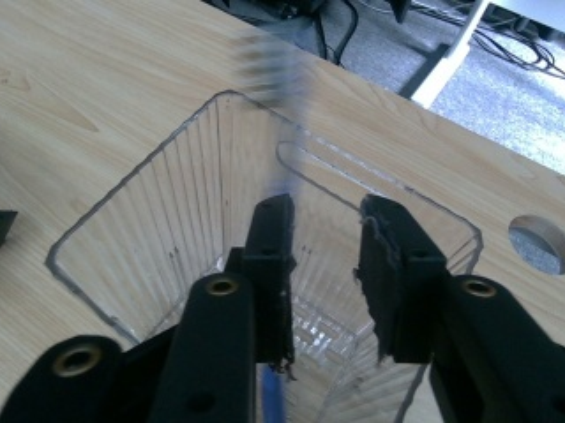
Depth estimate for the surface at (0, 44), please.
Options: 32.4 centimeters | 6.5 centimeters | 19.0 centimeters | 11.1 centimeters
32.4 centimeters
Tell me the distance from the viewpoint to the table at (48, 97).
Options: 17.9 centimeters | 48.8 centimeters | 80.6 centimeters | 29.6 centimeters
29.6 centimeters
Estimate the distance between the camera and the surface at (302, 261).
Options: 39.1 centimeters | 76.3 centimeters | 20.0 centimeters
20.0 centimeters
At what distance from the camera does the surface at (75, 178) appear?
Options: 38.6 centimeters | 17.2 centimeters | 25.8 centimeters | 58.0 centimeters
25.8 centimeters
How far from the camera would you say the surface at (258, 134) is?
Options: 15.6 centimeters | 34.1 centimeters
15.6 centimeters
does the surface at (399, 226) sit closer to the lens than the surface at (398, 85) does
Options: Yes | No
Yes
Report the depth value at the surface at (69, 268).
Options: 17.8 centimeters | 8.4 centimeters | 12.2 centimeters | 5.8 centimeters
12.2 centimeters
Distance between the surface at (302, 261) and the table at (48, 97) please
Options: 24.2 centimeters | 44.9 centimeters
24.2 centimeters
